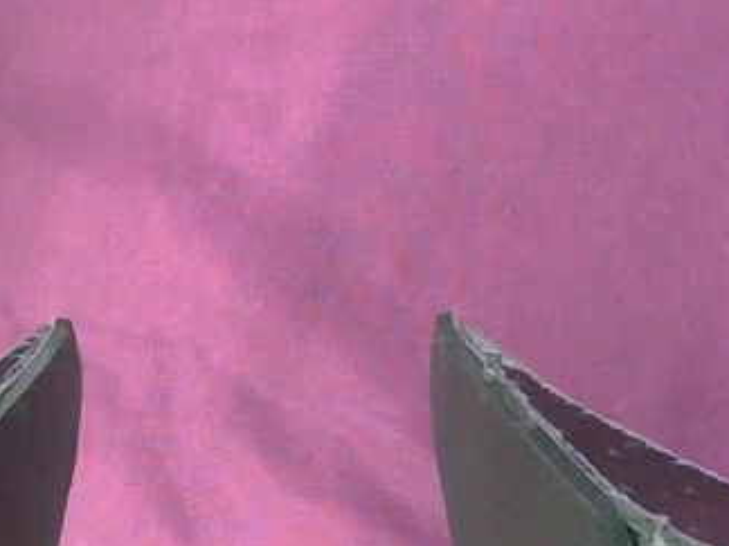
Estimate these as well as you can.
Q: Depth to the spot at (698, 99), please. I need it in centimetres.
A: 24.2 centimetres
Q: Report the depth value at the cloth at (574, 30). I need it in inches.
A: 9.8 inches
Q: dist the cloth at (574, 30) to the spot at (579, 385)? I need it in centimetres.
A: 8.8 centimetres
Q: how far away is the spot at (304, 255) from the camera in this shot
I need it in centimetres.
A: 25.3 centimetres
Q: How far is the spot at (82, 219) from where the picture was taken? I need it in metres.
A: 0.265 metres
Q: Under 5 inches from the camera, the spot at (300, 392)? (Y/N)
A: N
